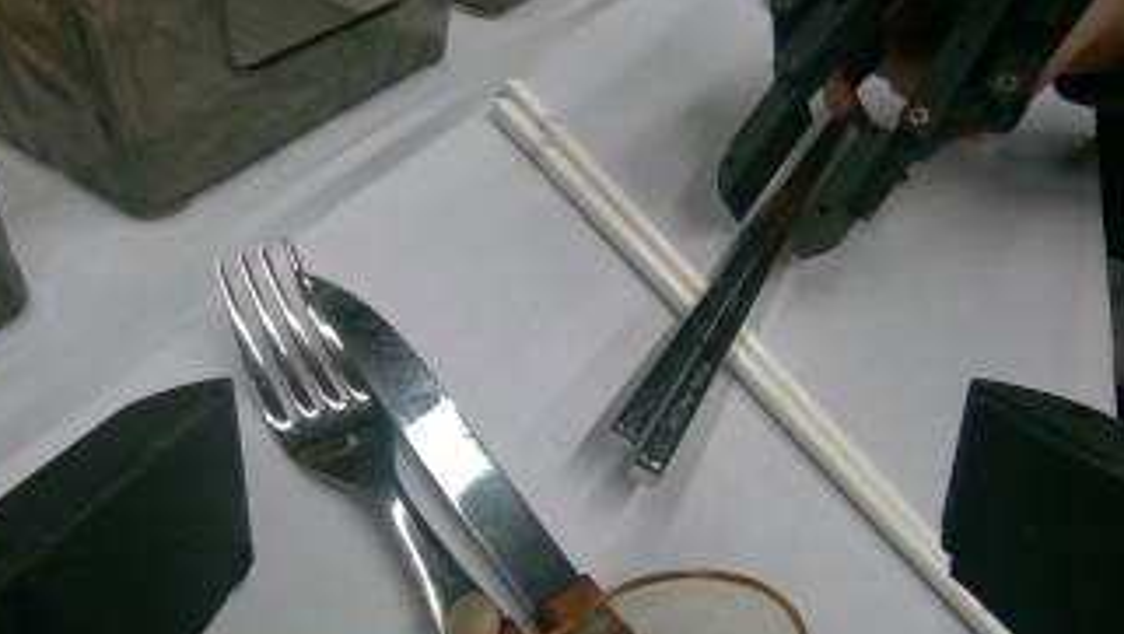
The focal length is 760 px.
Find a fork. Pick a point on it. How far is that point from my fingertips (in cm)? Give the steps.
Where the fingertips would meet: pixel (590, 408), depth ~ 11.4 cm
Fork: pixel (327, 418), depth ~ 17.0 cm
Forward = object depth - fingertip depth = 17.0 - 11.4 = 5.6 cm
Right of the fingertips ~ -5.4 cm
Down from the fingertips ~ 0.6 cm
Straight-line distance = sqrt(forward**2 + right**2 + down**2) = sqrt(5.6**2 + (-5.4)**2 + 0.6**2) = 7.8 cm
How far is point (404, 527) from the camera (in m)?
0.15
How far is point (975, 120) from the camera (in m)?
0.21
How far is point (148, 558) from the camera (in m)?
0.07
